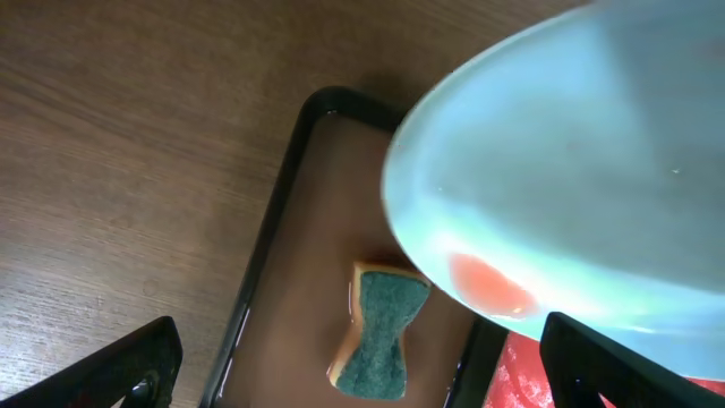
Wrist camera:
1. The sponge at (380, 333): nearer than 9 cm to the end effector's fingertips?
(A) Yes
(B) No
B
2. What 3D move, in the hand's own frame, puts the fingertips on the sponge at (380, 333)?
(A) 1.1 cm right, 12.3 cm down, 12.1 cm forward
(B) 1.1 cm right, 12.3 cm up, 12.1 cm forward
A
